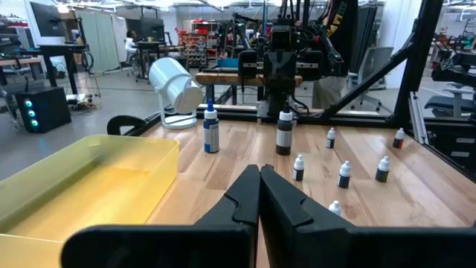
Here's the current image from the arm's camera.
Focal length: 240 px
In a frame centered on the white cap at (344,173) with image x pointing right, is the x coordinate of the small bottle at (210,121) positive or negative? Negative
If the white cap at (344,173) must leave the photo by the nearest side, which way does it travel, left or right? Right
